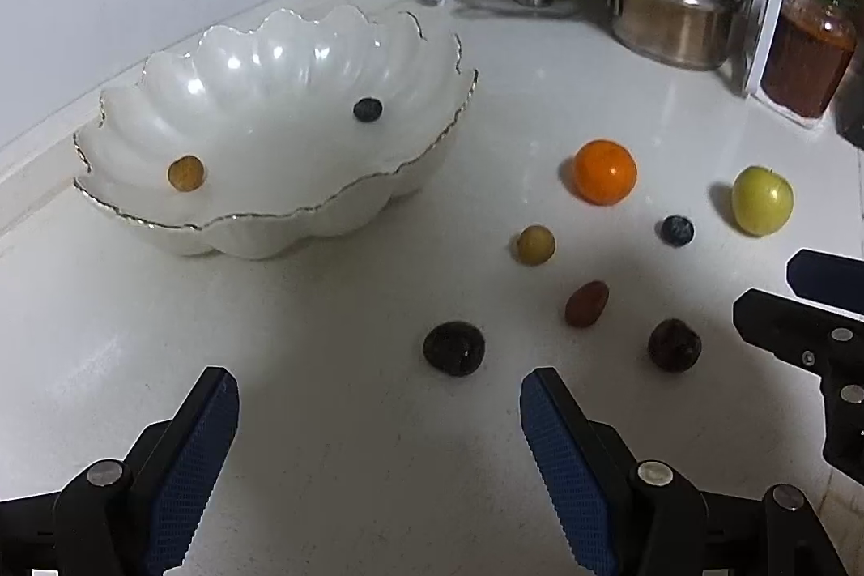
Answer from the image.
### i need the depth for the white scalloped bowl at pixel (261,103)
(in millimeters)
~414 mm

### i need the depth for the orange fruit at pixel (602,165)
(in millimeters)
~291 mm

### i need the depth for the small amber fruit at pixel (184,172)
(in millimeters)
~329 mm

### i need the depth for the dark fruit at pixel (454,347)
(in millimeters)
~225 mm

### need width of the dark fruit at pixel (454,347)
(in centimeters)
~2.8 cm

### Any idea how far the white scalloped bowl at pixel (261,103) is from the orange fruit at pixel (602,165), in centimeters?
~28.3 cm

